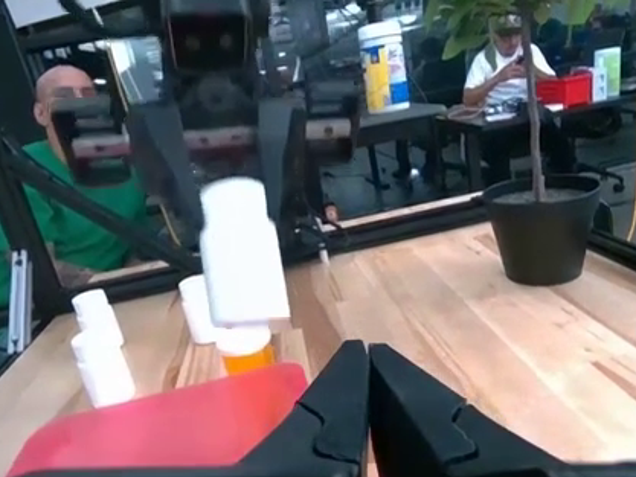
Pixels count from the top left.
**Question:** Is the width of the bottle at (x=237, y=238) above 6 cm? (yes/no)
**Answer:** No.

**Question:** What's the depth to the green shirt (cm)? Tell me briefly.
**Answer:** 142.0 cm or so.

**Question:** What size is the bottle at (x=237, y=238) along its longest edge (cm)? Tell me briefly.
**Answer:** About 7.6 cm.

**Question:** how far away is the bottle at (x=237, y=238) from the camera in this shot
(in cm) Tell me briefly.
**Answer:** Around 24.4 cm.

